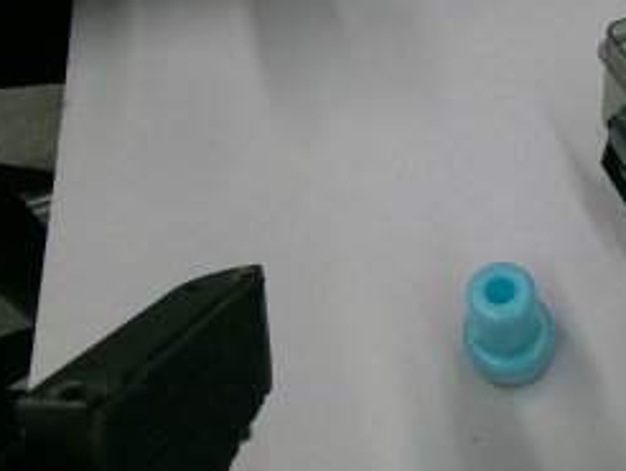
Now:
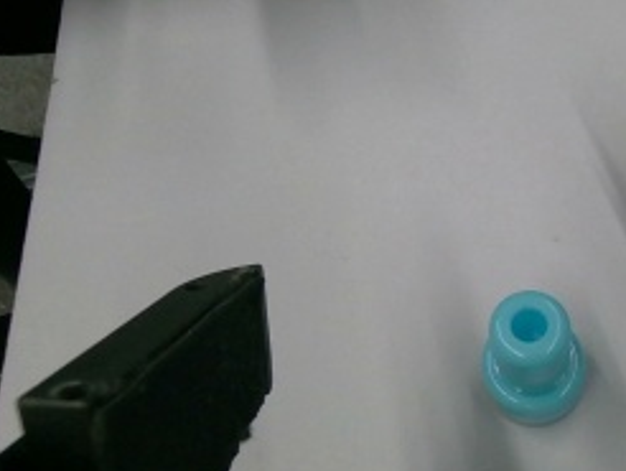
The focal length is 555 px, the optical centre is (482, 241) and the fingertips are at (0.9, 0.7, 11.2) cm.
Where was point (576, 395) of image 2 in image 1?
[547, 357]
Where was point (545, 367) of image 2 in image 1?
[516, 327]
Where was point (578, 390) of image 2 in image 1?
[549, 353]
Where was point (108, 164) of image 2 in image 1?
[118, 176]
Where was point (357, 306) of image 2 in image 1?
[351, 294]
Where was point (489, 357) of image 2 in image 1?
[468, 325]
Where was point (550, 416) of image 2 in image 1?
[525, 375]
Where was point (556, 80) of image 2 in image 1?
[524, 87]
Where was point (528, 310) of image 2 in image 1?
[498, 278]
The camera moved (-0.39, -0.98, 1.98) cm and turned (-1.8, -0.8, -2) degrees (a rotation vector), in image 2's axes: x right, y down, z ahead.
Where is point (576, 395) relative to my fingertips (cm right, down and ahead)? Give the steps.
In image 1: (547, 357)
Lens distortion: small
Without the rotation = (547, 357) rotated by (1.8, 0.8, 2) degrees = (551, 341)
Parallax in y = 341 − 395 = -54 px
Pixels from centre = 341 − 241 = 100 px
Depth = (focal length × move down − pixels from centre × move ahead) ÷ parallax = (555 × (-0.98) − 100 × 1.98) ÷ (-54) = (-543.9 − 198) ÷ (-54) = -741.9 ÷ (-54) = 13.7 cm
Right of the camera = (x − centre x) × depth ÷ focal length = (576 − 482) × 13.7 ÷ 555 = 2.3 cm
Down from the camera = (y − centre y) × depth ÷ focal length = (395 − 241) × 13.7 ÷ 555 = 3.8 cm
Offset = (right, down, depth) − fingertips = (2.3, 3.8, 13.7) − (0.9, 0.7, 11.2) = (1.4, 3.1, 2.5) cm
Between the fingers? no
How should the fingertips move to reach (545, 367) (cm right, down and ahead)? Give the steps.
In image 1: (516, 327)
Lens distortion: small
Without the rotation = (516, 327) rotated by (1.8, 0.8, 2) degrees = (521, 311)
Parallax in y = 311 − 367 = -56 px
Pixels from centre = 311 − 241 = 70 px
Depth = (focal length × move down − pixels from centre × move ahead) ÷ parallax = (555 × (-0.98) − 70 × 1.98) ÷ (-56) = (-543.9 − 138.6) ÷ (-56) = -682.5 ÷ (-56) = 12.2 cm
Right of the camera = (x − centre x) × depth ÷ focal length = (545 − 482) × 12.2 ÷ 555 = 1.4 cm
Down from the camera = (y − centre y) × depth ÷ focal length = (367 − 241) × 12.2 ÷ 555 = 2.8 cm
Offset = (right, down, depth) − fingertips = (1.4, 2.8, 12.2) − (0.9, 0.7, 11.2) = (0.5, 2.1, 1.0) cm
Between the fingers? no
